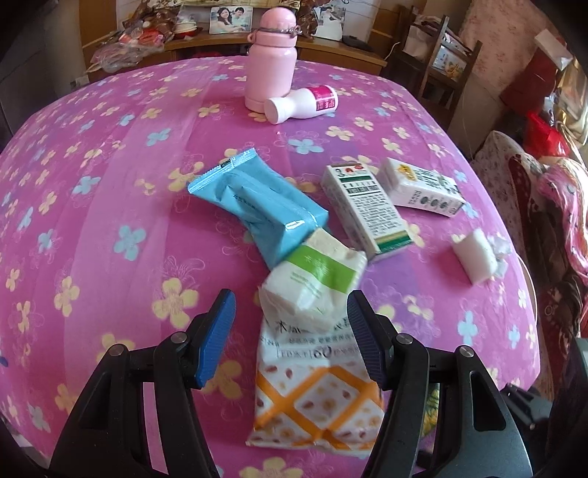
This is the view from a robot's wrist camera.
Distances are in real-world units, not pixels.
| distance the point at x=202, y=142 to the point at x=375, y=118 | 12.1 inches |
| point-to-point distance the point at x=317, y=127–the point at x=218, y=239 | 8.7 inches |
| viewer distance to the point at x=206, y=395 | 4.9 inches |
| the point at x=375, y=118 z-depth | 14.1 inches |
| the point at x=202, y=142 observed depth | 9.8 inches |
| depth order the point at x=134, y=107 vs the point at x=218, y=239 - farther | The point at x=134, y=107 |
| distance camera to the point at x=317, y=127 | 11.8 inches |
